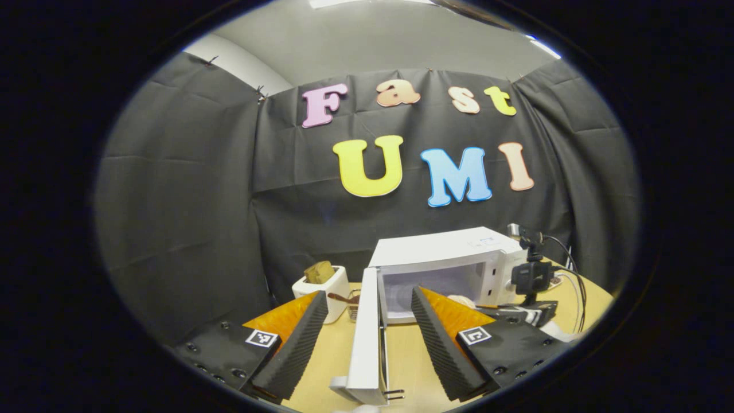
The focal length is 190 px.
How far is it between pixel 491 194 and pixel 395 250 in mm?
661

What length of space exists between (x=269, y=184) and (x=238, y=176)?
0.185 metres

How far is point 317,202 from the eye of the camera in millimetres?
871

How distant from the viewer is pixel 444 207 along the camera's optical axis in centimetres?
83.0

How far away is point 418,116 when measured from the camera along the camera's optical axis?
2.847 ft

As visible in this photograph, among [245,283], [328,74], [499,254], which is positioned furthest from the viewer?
[328,74]

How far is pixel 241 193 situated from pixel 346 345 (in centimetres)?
89.1

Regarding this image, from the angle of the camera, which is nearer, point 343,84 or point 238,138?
point 238,138

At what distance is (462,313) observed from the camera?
8.9cm

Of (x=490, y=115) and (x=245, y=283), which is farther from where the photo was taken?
(x=490, y=115)

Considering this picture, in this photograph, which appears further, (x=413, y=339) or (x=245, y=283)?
(x=245, y=283)

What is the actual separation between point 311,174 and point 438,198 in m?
0.640

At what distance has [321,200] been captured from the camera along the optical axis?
2.855 ft

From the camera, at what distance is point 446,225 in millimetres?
827

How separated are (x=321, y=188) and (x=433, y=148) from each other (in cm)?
60.9

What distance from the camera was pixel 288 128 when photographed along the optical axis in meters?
0.930

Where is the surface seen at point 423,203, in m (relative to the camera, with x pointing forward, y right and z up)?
(0.842, 0.275, 0.029)

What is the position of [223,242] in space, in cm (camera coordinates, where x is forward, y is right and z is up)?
(64.6, -65.3, -17.9)

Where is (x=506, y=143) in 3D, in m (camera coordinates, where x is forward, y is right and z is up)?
(0.779, 0.826, 0.439)

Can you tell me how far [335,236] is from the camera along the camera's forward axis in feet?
2.833

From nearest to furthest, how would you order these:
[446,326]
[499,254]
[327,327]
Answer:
1. [446,326]
2. [499,254]
3. [327,327]

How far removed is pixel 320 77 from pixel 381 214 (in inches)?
108.08

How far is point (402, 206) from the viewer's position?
85.0 centimetres
